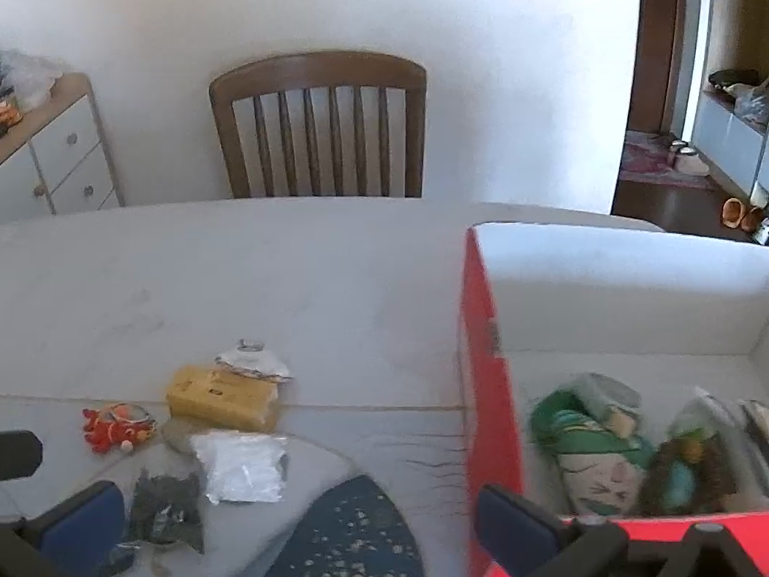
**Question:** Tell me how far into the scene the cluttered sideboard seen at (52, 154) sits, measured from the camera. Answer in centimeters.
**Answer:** 98.4 centimeters

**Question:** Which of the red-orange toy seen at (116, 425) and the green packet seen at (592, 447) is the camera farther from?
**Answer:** the red-orange toy

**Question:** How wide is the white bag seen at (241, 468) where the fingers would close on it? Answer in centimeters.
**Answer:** 5.2 centimeters

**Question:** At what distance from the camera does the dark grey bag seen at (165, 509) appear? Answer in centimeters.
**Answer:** 30.6 centimeters

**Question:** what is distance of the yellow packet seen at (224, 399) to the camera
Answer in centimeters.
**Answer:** 34.9 centimeters

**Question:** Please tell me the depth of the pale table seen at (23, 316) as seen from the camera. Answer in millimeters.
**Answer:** 496 millimeters

